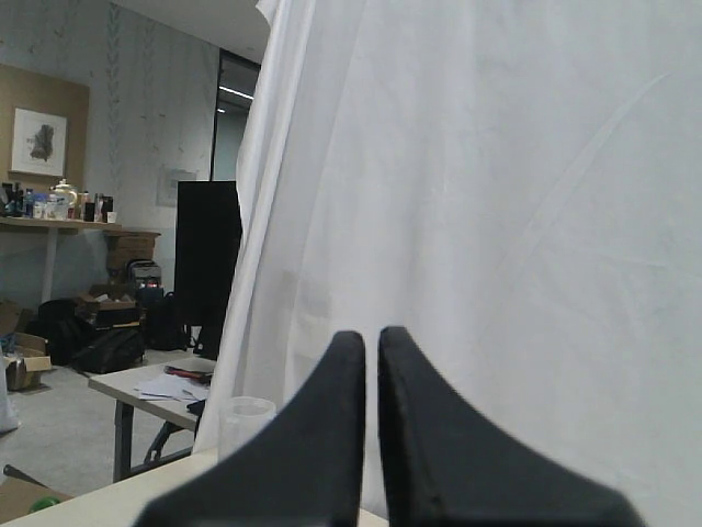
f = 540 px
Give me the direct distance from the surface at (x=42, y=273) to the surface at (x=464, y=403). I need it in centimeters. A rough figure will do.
approx 498 cm
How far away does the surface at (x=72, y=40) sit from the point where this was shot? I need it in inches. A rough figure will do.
Roughly 177 in from the viewpoint.
